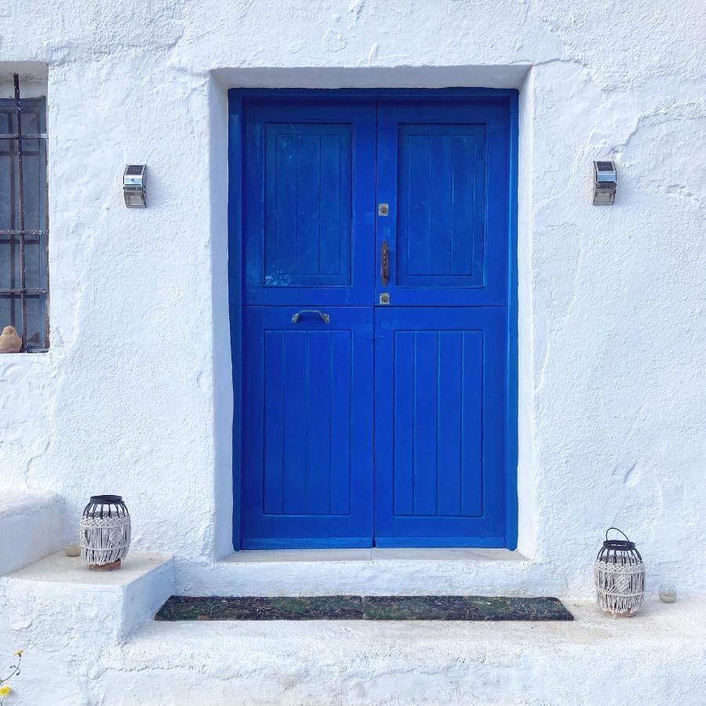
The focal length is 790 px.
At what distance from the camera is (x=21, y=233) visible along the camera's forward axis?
3.49m

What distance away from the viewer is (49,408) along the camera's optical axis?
328 centimetres

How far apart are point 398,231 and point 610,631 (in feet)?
5.90

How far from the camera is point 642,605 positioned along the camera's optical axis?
310cm

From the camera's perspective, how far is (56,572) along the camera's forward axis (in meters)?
2.96

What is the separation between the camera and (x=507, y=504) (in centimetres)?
342

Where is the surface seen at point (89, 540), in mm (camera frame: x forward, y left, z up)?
(2957, 984, -700)

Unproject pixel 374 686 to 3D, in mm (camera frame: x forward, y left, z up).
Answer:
(2684, -73, -1129)

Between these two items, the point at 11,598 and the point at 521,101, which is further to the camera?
the point at 521,101

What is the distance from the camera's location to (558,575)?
3199 millimetres

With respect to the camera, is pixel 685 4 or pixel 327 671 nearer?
pixel 327 671

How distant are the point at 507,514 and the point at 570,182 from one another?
142 centimetres

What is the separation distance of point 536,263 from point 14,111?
7.73 ft

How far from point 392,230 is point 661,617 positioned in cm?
187

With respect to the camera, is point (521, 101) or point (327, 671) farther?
point (521, 101)

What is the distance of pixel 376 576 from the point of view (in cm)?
321

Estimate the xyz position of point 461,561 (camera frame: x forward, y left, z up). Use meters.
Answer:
(3.23, -0.44, -0.85)

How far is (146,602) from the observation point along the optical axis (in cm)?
294

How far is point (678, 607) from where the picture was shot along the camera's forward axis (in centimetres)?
307

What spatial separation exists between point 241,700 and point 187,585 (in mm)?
645

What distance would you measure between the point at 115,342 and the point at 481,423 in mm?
1587
